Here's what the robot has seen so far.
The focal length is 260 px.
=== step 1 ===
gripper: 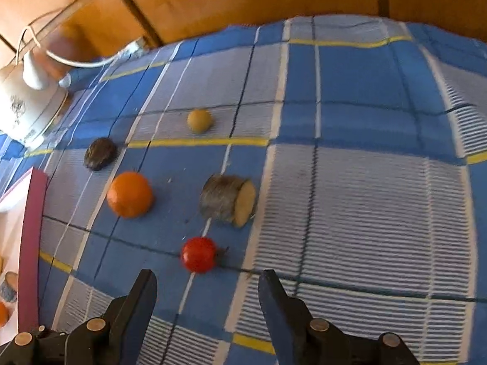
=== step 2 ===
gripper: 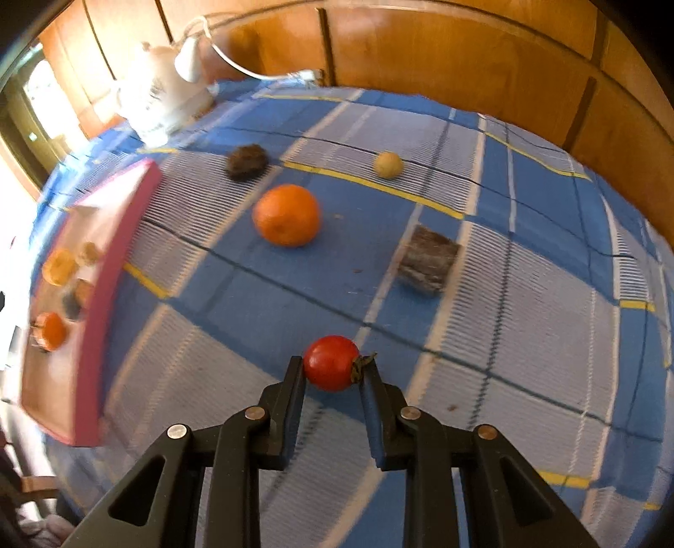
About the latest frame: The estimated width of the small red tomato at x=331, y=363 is 0.022 meters.
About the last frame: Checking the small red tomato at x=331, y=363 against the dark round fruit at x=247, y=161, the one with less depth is the small red tomato.
